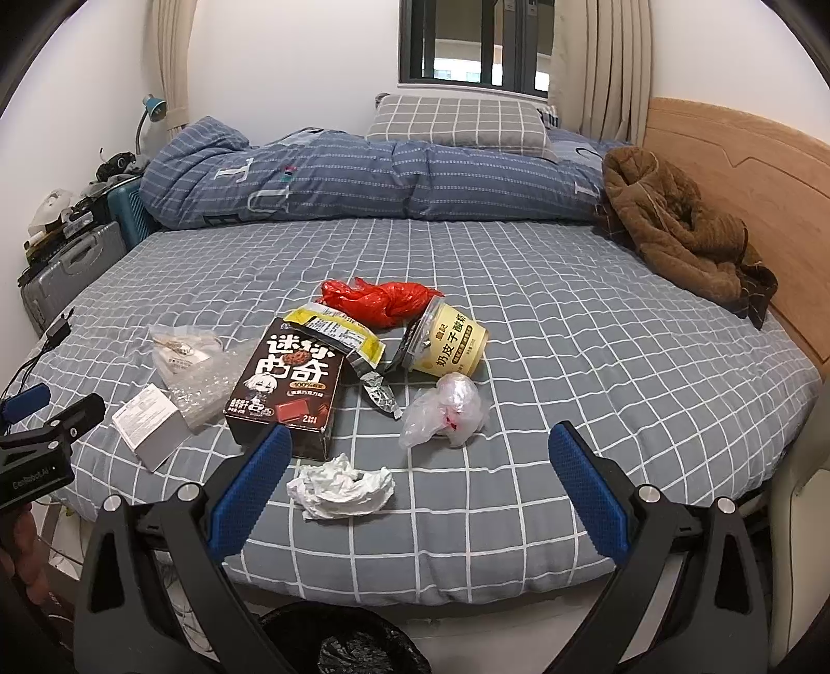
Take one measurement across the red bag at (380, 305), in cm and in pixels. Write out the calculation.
Physical size ≈ 5.6 cm
Opposite edges: (378, 328), (382, 284)
Size in the image = sqrt((382 - 378)^2 + (328 - 284)^2) = 44 px
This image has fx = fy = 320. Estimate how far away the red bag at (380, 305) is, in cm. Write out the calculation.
Depth = focal length * physical size / size in the image = 320 * 5.6 / 44 = 40.7 cm
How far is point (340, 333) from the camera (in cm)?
32.8
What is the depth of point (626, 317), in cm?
45.8
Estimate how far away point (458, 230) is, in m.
0.805
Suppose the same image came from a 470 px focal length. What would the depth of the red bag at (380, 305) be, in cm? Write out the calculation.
Depth = focal length * physical size / size in the image = 470 * 5.6 / 44 = 59.8 cm
